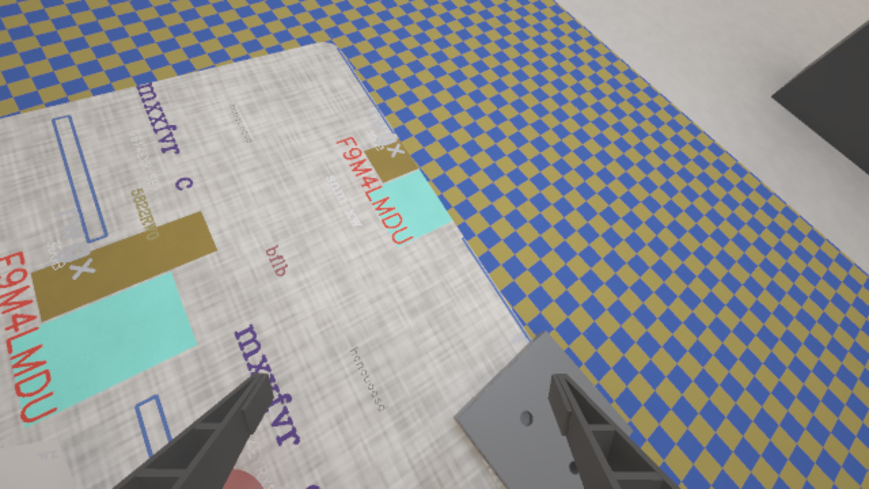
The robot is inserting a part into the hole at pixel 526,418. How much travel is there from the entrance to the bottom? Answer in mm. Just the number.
5
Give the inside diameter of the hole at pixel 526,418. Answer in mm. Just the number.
8
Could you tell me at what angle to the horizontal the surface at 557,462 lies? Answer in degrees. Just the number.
0
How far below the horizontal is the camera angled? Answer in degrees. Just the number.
65
